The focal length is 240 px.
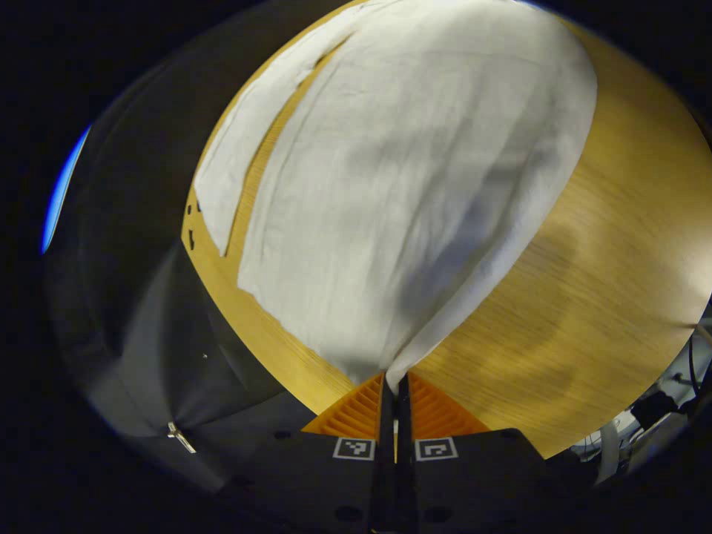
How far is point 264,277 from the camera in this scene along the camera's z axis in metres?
0.223

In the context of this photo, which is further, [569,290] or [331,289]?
[331,289]

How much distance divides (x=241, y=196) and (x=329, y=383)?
251mm

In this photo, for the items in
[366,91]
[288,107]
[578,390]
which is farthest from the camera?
[288,107]

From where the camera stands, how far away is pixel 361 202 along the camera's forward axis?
15.0 cm

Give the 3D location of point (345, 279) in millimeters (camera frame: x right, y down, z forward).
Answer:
(-7, 9, 161)

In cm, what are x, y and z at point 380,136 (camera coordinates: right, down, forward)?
(1.2, -10.1, 13.9)

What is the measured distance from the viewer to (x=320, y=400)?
0.198 m

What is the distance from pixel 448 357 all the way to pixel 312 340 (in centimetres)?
11.2

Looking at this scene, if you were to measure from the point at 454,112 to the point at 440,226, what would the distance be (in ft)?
0.283

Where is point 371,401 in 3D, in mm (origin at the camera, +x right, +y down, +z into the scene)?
(5, 73, 97)

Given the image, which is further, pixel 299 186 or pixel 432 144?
pixel 299 186

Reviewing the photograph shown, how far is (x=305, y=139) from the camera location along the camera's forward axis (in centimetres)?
18.1

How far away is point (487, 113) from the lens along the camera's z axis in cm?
9.5

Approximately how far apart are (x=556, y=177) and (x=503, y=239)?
49mm

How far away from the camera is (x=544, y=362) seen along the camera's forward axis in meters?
0.090

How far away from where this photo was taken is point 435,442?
2.14 inches

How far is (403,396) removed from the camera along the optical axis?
0.332ft

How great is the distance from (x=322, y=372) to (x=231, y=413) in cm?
56.2

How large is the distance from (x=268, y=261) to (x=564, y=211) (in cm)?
23.3

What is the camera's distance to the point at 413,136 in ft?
0.411

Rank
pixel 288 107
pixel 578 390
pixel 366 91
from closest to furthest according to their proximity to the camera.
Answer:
pixel 578 390
pixel 366 91
pixel 288 107
